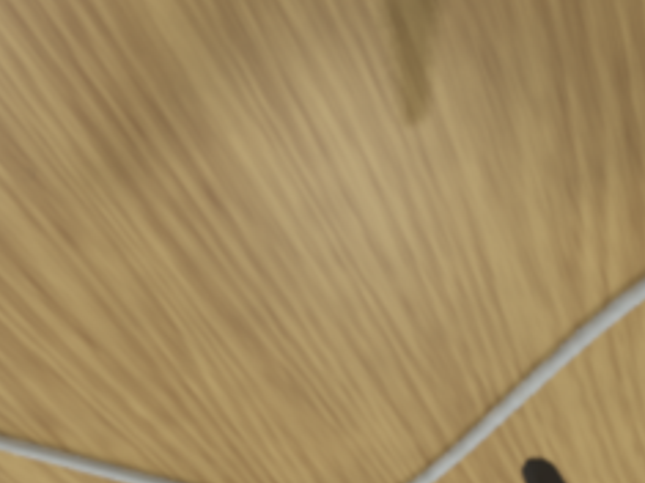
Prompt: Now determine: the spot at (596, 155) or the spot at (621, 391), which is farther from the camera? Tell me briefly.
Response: Probably the spot at (621, 391).

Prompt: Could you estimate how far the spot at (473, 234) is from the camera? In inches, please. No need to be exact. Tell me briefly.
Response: It's about 7 inches away.

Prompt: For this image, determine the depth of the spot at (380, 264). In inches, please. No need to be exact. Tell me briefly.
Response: The camera is 7 inches from the spot at (380, 264).

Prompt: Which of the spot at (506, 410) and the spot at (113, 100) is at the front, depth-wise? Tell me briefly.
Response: The spot at (113, 100) is nearer.

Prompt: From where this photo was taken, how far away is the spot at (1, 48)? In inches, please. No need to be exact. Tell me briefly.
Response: It's 5 inches away.

